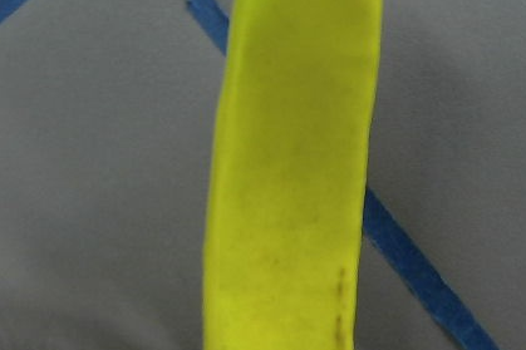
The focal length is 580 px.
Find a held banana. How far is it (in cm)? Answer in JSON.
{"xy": [295, 158], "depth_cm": 12.5}
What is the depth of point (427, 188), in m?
0.19
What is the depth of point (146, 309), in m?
0.20
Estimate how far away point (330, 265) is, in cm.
12.9
